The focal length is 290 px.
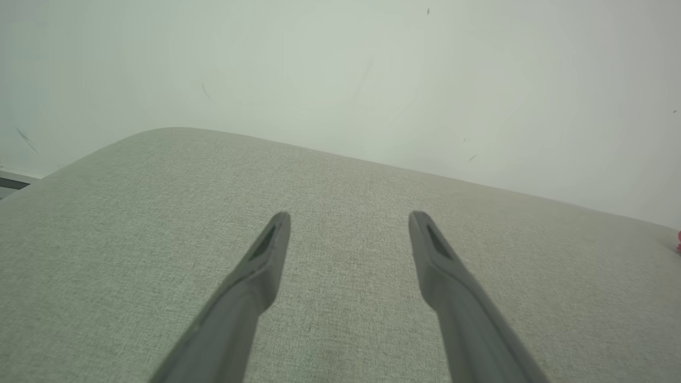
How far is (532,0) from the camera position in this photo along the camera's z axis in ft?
1.709

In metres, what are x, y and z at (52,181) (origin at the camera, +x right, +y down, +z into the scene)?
(-0.313, -0.011, 0.309)

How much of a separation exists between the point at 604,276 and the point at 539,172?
41.7 cm

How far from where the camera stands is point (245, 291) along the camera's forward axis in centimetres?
7.3

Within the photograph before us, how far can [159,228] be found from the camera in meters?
0.255

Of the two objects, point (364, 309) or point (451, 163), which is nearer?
point (364, 309)

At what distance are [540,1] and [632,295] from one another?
0.516m

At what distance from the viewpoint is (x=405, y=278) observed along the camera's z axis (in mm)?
244

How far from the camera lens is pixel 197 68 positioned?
0.601 metres

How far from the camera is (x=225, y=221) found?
0.273 meters

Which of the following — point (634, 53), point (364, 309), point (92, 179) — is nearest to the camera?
point (364, 309)

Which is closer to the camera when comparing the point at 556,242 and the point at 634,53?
the point at 556,242

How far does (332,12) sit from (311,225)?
0.446 meters

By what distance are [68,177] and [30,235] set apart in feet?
0.360

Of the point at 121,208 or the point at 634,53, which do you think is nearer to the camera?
the point at 121,208

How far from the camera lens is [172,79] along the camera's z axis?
612mm

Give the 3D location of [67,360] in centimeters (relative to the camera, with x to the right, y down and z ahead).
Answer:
(-16.0, 9.8, 15.6)

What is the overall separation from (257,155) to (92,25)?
1.594 ft

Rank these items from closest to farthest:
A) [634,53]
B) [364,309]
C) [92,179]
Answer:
[364,309]
[92,179]
[634,53]

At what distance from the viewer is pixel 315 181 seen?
36.7cm

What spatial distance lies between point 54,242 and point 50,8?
2.037 feet

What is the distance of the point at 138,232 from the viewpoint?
0.814 feet

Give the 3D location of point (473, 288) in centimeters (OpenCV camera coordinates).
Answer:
(3.4, 2.5, 7.1)
